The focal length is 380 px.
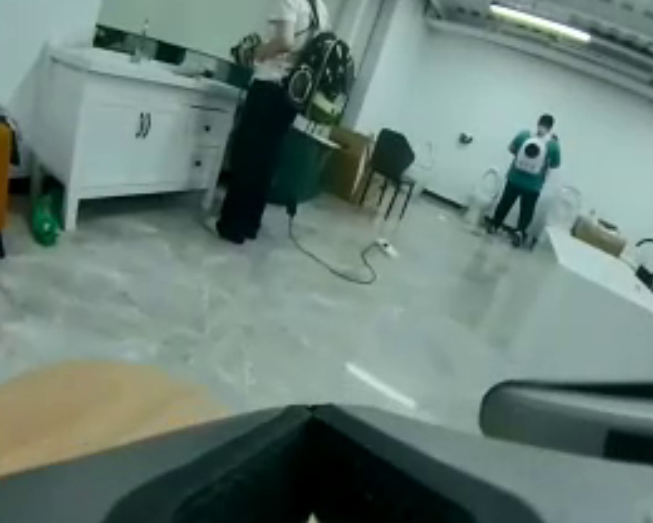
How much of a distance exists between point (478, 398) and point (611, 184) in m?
3.973

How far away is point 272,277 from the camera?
1.787 m

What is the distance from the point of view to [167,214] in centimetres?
196.0

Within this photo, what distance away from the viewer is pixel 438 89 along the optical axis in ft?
14.854

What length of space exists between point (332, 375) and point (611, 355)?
1336 mm

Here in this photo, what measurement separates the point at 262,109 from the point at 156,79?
0.503m

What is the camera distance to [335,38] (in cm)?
152.3

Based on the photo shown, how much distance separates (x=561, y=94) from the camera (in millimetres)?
3900

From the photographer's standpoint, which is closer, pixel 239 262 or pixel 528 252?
pixel 239 262

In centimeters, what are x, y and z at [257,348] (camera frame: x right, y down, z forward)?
(-23.9, 30.7, 131.5)

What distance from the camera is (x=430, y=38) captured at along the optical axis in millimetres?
4372

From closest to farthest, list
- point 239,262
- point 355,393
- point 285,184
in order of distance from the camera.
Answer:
point 355,393 < point 239,262 < point 285,184

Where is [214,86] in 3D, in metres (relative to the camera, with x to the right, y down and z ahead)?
(-0.567, -0.886, 1.749)

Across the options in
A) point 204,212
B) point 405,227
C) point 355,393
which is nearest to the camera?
point 355,393

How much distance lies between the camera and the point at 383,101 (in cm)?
438.3

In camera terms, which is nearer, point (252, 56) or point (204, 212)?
point (252, 56)

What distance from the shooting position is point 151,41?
1.908m

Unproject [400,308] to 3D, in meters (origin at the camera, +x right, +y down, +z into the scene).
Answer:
(0.383, 0.243, 1.963)

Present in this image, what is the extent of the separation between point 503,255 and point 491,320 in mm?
1781

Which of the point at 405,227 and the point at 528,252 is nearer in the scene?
the point at 405,227

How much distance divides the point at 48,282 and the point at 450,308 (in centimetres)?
198.5

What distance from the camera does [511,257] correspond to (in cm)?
373.4

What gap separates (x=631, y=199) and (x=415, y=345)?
403.9cm
